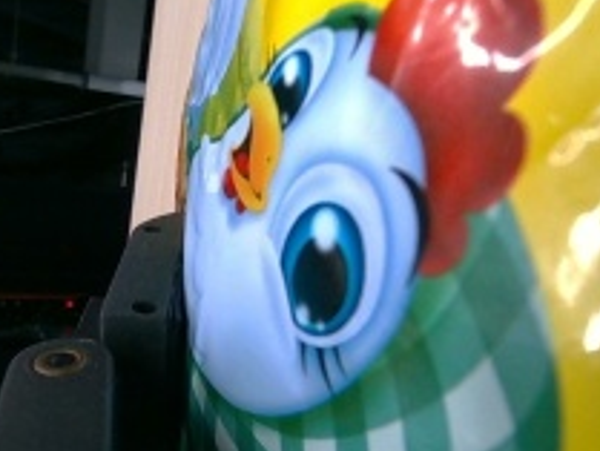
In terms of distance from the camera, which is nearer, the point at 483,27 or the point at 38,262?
the point at 483,27

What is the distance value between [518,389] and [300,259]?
25 millimetres

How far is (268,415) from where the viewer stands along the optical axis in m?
0.07

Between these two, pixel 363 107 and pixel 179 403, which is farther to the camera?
pixel 179 403

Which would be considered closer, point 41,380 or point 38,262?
point 41,380

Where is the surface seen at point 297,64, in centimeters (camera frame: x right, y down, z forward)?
(0.0, -1.7, 6.8)

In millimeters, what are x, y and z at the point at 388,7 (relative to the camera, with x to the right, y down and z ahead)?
(8, -20, 59)

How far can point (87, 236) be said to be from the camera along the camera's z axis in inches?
74.38

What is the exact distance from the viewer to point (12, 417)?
6.8 centimetres

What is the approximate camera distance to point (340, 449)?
0.06 m

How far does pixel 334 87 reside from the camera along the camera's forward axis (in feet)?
0.21

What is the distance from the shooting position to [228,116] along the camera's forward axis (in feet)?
0.26

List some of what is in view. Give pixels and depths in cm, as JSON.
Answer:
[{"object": "cartoon bird", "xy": [325, 254], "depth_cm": 6.3}]

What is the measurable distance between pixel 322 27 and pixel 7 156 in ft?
6.32

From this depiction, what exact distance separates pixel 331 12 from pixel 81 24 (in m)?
1.94

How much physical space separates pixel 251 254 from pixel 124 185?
1.91 meters

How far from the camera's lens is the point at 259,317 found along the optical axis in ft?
0.23

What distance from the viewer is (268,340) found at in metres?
0.07
